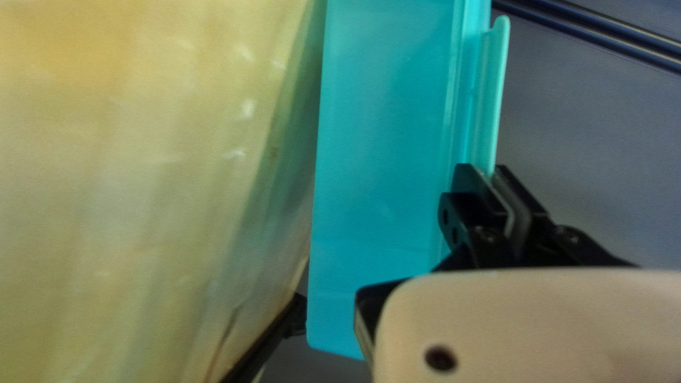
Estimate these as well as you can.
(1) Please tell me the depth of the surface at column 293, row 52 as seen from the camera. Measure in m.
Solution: 0.205
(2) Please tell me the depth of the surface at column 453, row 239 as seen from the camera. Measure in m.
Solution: 0.141
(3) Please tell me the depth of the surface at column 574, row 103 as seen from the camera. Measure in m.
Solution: 0.603
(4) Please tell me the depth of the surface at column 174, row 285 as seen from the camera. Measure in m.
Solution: 0.184
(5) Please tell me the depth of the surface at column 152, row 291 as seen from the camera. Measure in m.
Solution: 0.167
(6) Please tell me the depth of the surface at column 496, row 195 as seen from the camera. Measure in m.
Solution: 0.141
